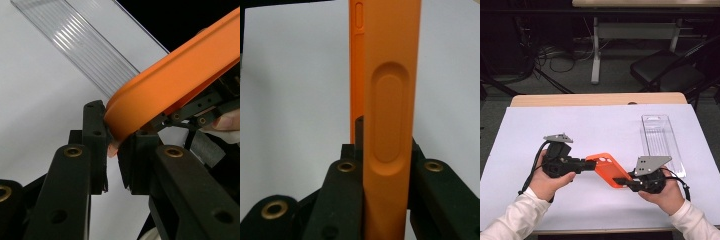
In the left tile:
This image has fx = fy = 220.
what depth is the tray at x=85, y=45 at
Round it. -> 37 centimeters
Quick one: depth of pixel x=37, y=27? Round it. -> 33 centimeters
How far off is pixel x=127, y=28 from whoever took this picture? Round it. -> 47 centimeters
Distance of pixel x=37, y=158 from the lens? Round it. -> 24 centimeters
